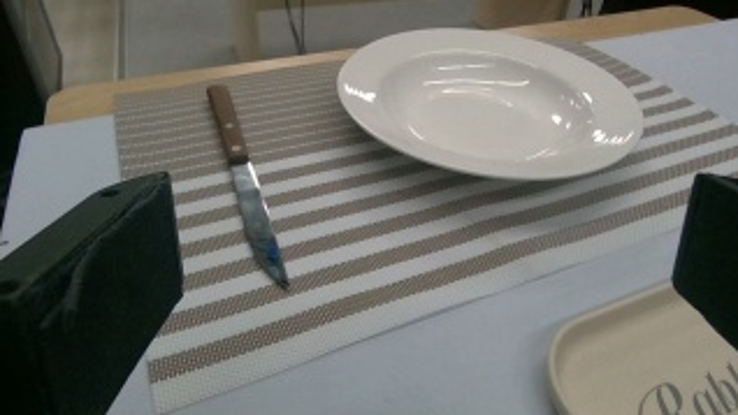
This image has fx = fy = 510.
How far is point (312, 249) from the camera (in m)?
0.275
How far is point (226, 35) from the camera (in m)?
2.143
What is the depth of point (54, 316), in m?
0.058
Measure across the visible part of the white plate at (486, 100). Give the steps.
Real size ~ 20.6 cm
Edges: (340, 74), (641, 134)
Apparent size = sqrt((641 - 340)**2 + (134 - 74)**2) = 307 px
